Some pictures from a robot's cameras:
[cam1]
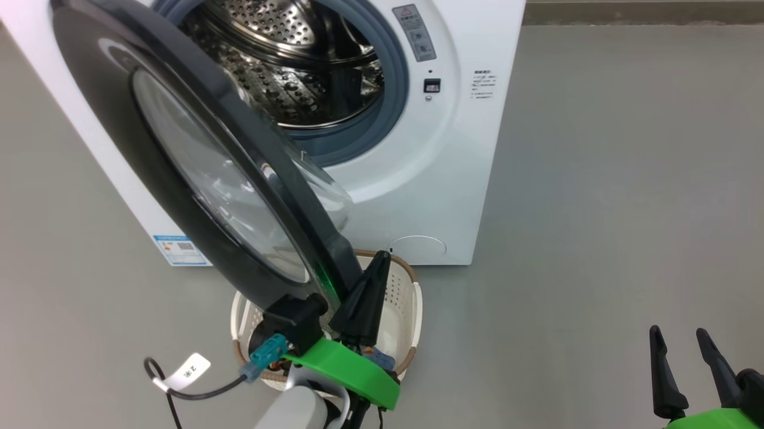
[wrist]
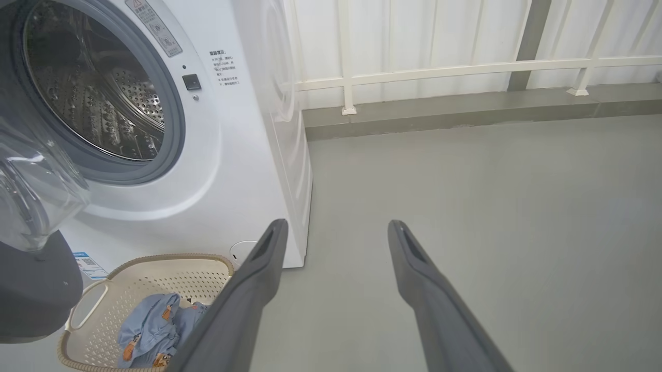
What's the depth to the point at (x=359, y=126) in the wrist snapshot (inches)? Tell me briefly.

The point at (x=359, y=126) in the wrist snapshot sits about 43.4in away.

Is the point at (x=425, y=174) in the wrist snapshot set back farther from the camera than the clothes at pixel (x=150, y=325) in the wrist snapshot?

Yes.

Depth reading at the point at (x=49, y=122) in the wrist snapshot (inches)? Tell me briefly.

Estimated at 17.4in.

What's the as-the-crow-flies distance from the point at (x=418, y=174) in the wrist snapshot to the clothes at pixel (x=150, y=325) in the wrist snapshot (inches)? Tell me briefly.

30.7in or so.

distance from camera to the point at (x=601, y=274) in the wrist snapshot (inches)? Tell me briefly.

19.9in from the camera.

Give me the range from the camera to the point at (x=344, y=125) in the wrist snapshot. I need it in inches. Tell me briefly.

Estimated at 43.3in.

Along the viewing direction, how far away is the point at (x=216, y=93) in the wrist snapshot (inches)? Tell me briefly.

Around 13.9in.

